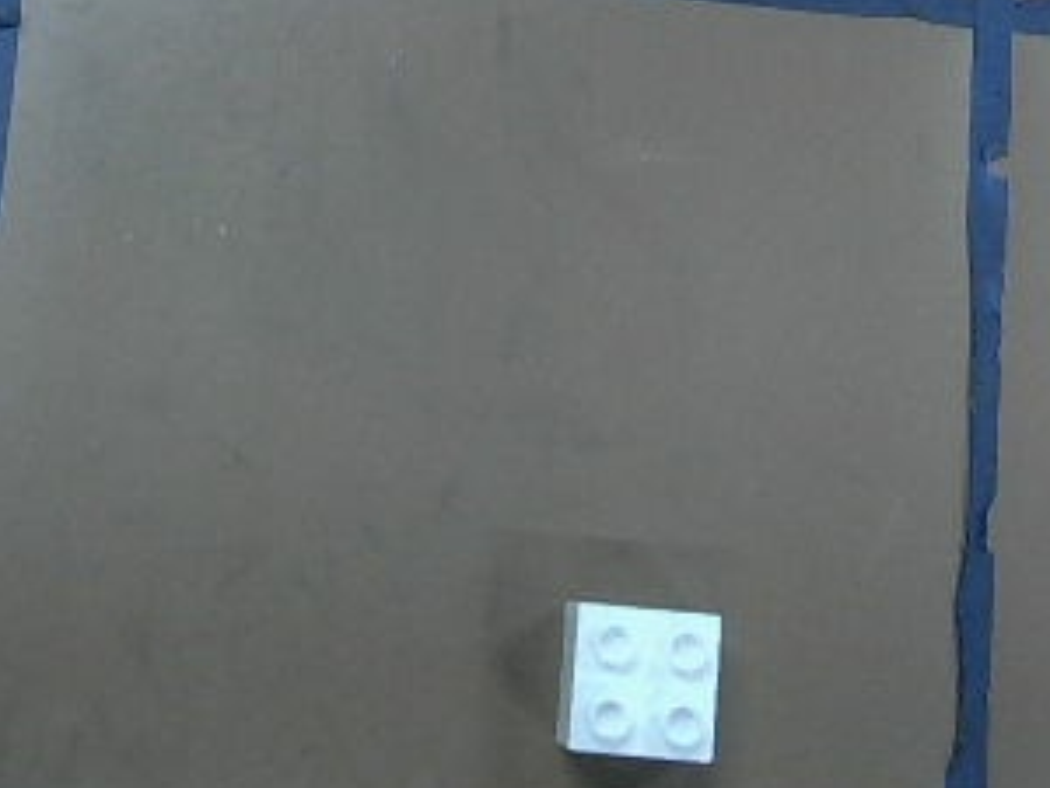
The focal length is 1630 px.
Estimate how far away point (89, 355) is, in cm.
37.6
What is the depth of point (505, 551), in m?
0.38
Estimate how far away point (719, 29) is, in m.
0.39
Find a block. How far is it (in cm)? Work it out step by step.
Pixel: (638, 698)
Edge pixels: (561, 677), (714, 688)
Size in the image = sqrt((714 - 561)^2 + (688 - 677)^2) = 153 px
Physical size: about 3.4 cm
Depth = focal length * physical size / size in the image = 1630 * 3.4 / 153 = 36.2 cm
